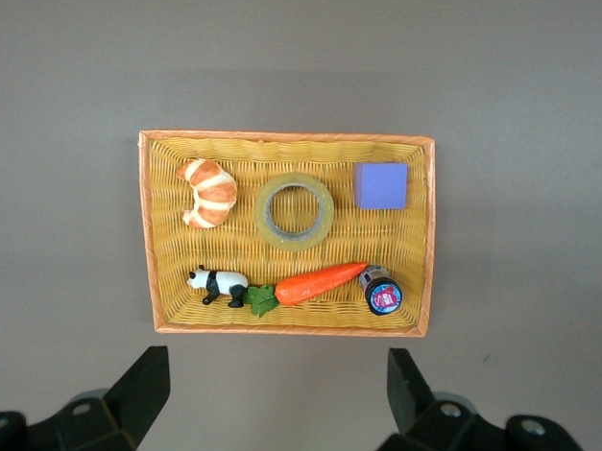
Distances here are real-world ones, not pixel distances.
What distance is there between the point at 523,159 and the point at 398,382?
1.814ft

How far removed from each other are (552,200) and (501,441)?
0.594m

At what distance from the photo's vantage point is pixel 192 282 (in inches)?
21.86

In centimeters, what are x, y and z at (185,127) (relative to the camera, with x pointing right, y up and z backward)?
(-17.1, 14.6, -55.1)

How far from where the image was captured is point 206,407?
62.3cm

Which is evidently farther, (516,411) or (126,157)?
(516,411)

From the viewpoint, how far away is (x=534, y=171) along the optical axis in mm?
568

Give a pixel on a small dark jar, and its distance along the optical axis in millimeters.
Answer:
[379,289], 499 millimeters

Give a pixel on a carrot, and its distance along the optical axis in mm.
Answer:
[318,280], 557 mm

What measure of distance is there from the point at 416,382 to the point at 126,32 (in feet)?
1.961

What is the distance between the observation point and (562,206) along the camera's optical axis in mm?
577

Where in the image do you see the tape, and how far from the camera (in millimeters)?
(295, 211), 570 millimeters

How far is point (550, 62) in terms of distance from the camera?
543 mm

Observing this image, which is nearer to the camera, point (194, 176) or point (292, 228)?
point (194, 176)

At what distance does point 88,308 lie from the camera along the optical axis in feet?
1.945

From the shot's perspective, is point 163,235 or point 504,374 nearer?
point 163,235

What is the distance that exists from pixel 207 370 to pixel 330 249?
288mm

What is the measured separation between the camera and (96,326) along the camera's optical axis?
598 millimetres

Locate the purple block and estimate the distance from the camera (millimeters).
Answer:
(381, 185), 502 millimeters

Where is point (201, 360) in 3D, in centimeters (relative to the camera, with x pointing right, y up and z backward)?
(-16.5, -22.3, -60.9)

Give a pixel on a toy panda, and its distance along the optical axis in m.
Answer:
[218,282], 0.554 m

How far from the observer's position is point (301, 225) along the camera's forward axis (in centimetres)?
57.3

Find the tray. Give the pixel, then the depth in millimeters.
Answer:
(150, 235), 515 millimeters
